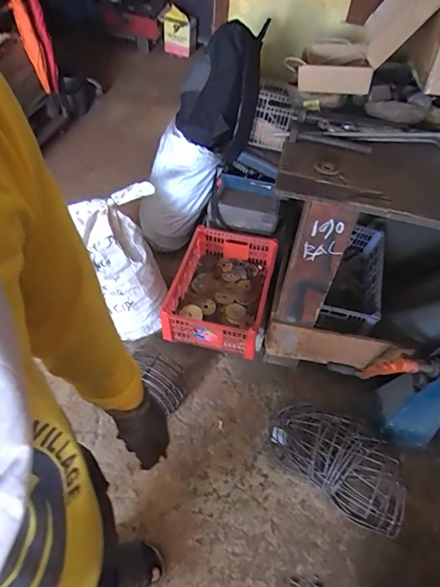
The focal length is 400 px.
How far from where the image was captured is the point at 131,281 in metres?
1.346

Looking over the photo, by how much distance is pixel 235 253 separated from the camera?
154.0 centimetres

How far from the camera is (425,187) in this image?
1.111m

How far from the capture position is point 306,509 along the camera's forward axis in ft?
3.909

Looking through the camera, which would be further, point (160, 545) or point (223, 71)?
point (223, 71)

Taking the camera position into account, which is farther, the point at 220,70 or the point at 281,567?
the point at 220,70

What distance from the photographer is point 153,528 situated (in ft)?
3.748

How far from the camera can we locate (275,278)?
151.6 cm

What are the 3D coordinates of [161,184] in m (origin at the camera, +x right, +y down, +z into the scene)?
(-0.216, -0.404, 1.486)

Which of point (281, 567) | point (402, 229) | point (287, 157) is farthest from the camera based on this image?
point (402, 229)

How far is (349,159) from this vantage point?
1.005 meters

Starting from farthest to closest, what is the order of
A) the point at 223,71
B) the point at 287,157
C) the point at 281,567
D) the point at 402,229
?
1. the point at 402,229
2. the point at 223,71
3. the point at 281,567
4. the point at 287,157

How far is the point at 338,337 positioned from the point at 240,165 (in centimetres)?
72.8

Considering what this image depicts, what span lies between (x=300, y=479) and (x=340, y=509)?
13.8 centimetres

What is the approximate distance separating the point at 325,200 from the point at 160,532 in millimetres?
1004

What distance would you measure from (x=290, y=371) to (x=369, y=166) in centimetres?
77.8

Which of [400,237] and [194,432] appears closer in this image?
[194,432]

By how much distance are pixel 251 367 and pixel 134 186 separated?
75.1 centimetres

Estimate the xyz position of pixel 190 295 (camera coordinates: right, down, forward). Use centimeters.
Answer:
(-10.5, 0.6, 144.1)

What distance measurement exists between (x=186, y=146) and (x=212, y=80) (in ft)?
0.745

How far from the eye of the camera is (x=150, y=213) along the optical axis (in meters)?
1.613

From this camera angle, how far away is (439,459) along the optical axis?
4.408 ft

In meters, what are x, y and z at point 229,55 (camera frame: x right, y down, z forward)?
(0.030, -0.751, 1.257)
